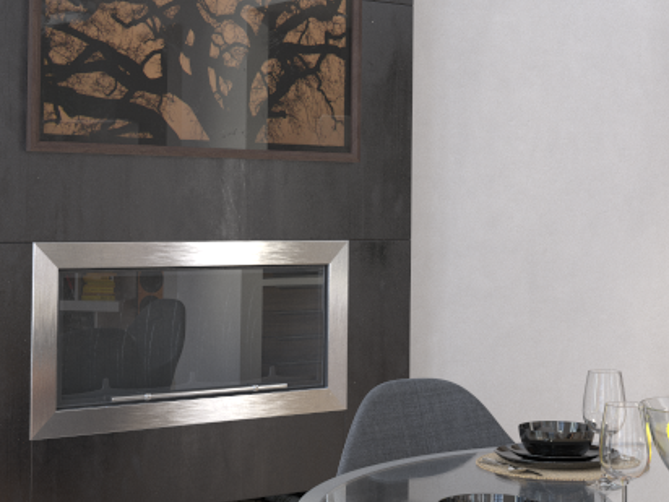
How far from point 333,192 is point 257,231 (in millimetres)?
294

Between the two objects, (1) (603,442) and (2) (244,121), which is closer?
(1) (603,442)

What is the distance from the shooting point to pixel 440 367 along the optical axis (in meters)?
5.01

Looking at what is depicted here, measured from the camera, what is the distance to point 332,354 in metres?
4.33

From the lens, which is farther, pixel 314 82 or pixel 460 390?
pixel 314 82

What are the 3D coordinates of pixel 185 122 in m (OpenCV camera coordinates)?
(-0.41, -0.36, 4.00)

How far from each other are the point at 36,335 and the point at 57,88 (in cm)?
64

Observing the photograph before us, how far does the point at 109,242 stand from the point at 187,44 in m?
0.59

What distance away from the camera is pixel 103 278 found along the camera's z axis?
12.8 feet

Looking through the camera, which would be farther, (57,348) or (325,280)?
(325,280)

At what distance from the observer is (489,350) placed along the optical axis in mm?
5134

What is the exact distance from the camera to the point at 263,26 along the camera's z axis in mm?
4140

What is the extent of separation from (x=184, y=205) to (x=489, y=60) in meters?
1.55

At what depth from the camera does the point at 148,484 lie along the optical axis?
3.99 metres

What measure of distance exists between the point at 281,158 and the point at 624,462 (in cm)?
211

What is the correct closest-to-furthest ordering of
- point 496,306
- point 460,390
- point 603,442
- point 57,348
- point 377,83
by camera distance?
point 603,442
point 460,390
point 57,348
point 377,83
point 496,306

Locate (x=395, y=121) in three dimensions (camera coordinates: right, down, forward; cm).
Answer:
(19, -40, 445)

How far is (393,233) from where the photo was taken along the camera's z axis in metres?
4.46

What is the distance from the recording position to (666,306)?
18.6 feet

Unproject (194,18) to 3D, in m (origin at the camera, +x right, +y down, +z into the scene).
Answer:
(-0.39, -0.65, 4.01)

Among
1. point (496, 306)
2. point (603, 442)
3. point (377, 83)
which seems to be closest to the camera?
point (603, 442)

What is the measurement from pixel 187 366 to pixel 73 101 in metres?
0.81

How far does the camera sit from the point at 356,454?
130 inches
